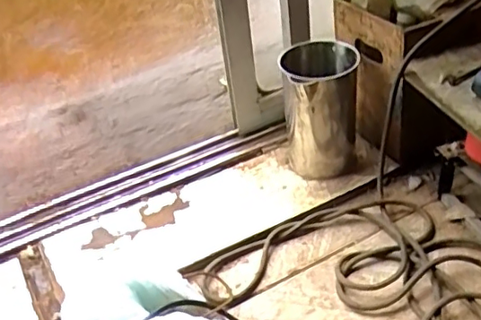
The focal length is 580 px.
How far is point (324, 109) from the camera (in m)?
0.954
